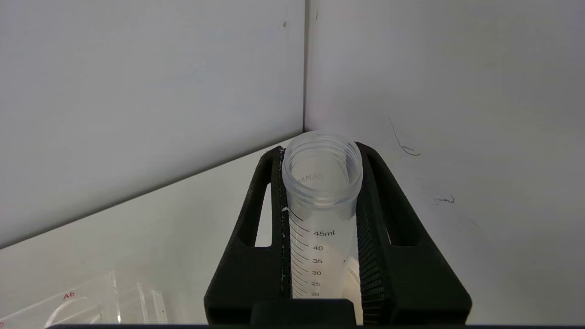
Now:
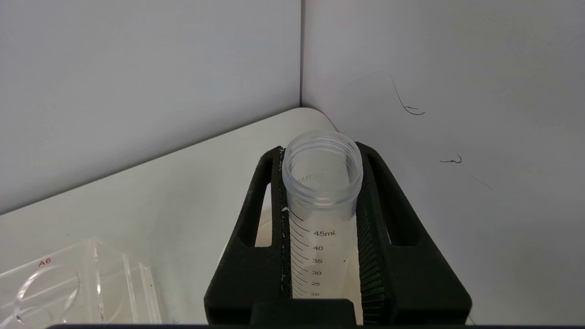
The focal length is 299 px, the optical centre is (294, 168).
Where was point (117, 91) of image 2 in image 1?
[130, 127]
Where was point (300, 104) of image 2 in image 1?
[303, 130]
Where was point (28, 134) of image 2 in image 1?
[47, 169]
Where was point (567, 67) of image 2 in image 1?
[542, 136]
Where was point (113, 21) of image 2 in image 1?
[129, 67]
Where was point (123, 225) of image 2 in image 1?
[135, 253]
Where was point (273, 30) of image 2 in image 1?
[277, 66]
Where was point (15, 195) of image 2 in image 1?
[31, 225]
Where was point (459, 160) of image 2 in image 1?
[452, 199]
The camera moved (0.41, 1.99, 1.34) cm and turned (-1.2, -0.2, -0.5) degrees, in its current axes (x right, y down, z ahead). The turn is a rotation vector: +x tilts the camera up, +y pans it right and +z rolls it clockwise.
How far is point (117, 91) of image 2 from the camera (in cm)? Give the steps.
In image 1: (130, 127)
Lens distortion: small
Corrected for the turn = (130, 127) rotated by (1.2, 0.2, 0.5) degrees = (131, 119)
Shift in y = 119 - 91 = 28 px
Pixels from centre = 119 - 168 = -49 px
Depth = (focal length × move down - pixels from centre × move ahead) / shift = (299 × 1.99 - (-49) × 1.34) / 28 = (595.01 - (-65.66)) / 28 = 660.67 / 28 = 23.6 cm
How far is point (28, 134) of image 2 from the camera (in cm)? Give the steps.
In image 1: (47, 169)
Lens distortion: small
Corrected for the turn = (47, 169) rotated by (1.2, 0.2, 0.5) degrees = (49, 161)
Shift in y = 161 - 134 = 27 px
Pixels from centre = 161 - 168 = -7 px
Depth = (focal length × move down - pixels from centre × move ahead) / shift = (299 × 1.99 - (-7) × 1.34) / 27 = (595.01 - (-9.38)) / 27 = 604.39 / 27 = 22.4 cm
